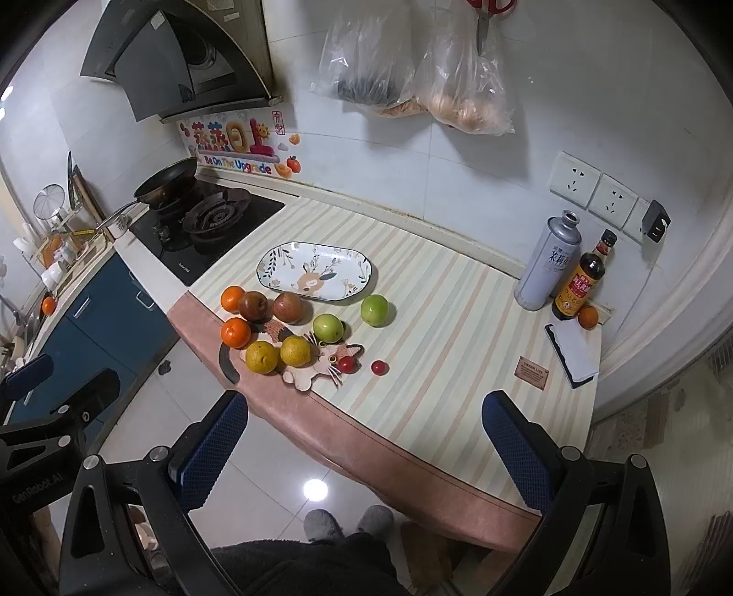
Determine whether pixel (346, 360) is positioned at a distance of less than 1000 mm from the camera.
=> yes
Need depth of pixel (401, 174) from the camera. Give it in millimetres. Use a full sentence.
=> From the viewpoint of this photo, pixel (401, 174) is 633 mm away.
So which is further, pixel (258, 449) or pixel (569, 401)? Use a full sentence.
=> For pixel (258, 449) versus pixel (569, 401), the deeper object is pixel (258, 449).
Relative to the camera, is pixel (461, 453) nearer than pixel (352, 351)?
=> yes
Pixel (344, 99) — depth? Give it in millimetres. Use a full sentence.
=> Relative to the camera, pixel (344, 99) sits at a depth of 425 mm.
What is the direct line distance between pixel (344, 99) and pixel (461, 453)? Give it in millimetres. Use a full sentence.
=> Pixel (344, 99) and pixel (461, 453) are 674 mm apart.
